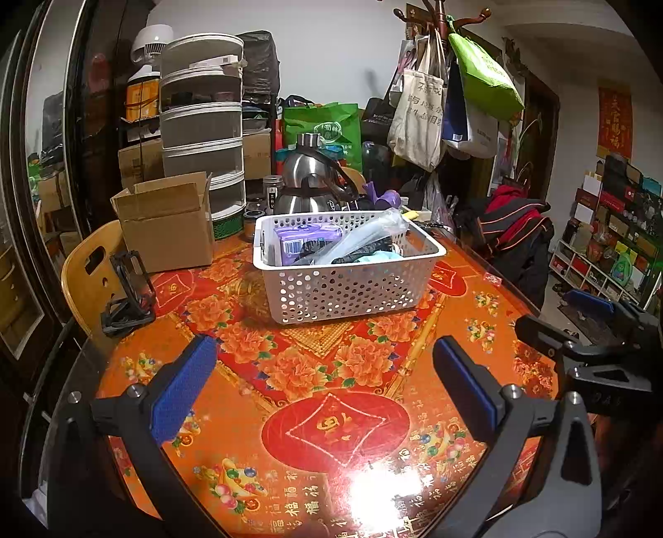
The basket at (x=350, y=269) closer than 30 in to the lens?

Yes

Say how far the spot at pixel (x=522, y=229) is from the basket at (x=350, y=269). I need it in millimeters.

770 mm

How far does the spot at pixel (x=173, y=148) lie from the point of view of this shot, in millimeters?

489 mm

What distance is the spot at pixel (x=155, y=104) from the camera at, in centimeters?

76.8 cm

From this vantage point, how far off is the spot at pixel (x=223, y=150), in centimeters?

55.3 cm

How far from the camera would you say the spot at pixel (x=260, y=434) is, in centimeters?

24.7 cm

